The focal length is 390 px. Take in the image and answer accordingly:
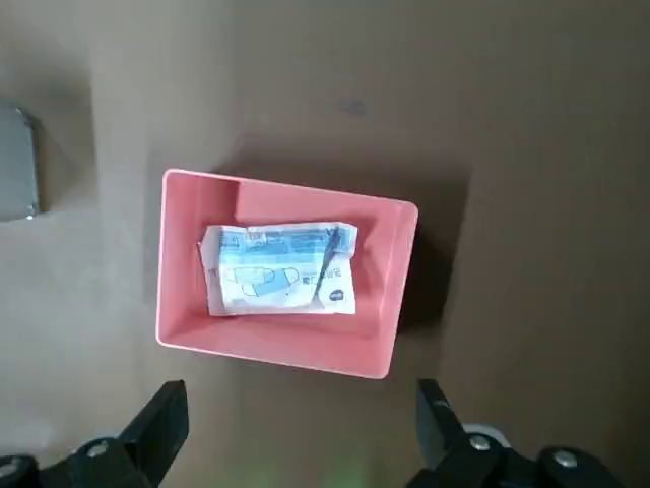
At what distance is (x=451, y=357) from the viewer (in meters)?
0.623

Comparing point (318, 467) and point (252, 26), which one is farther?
point (318, 467)

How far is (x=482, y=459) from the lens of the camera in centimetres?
9.0

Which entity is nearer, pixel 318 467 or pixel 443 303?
pixel 443 303

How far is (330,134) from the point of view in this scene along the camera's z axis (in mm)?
565

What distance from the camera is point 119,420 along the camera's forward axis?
683 mm

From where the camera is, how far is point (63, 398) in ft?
2.225

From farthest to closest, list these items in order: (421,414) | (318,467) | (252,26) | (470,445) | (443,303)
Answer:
(318,467) → (443,303) → (252,26) → (421,414) → (470,445)

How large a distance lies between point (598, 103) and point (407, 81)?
0.860 ft

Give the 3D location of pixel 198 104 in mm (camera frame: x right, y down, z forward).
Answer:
(-185, -204, 566)

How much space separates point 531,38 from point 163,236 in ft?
1.815

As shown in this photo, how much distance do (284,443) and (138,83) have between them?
618 millimetres

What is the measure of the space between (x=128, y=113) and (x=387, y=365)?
0.516 m

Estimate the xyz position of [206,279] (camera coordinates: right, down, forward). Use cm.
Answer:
(-18.5, 5.2, 60.8)

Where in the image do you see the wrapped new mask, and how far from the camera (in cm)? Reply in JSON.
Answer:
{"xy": [279, 270], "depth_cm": 58.4}

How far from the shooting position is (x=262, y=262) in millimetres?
583

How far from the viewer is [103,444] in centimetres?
9.7

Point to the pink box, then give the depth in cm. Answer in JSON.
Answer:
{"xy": [275, 351], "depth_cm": 55.5}

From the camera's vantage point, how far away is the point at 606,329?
0.599 meters
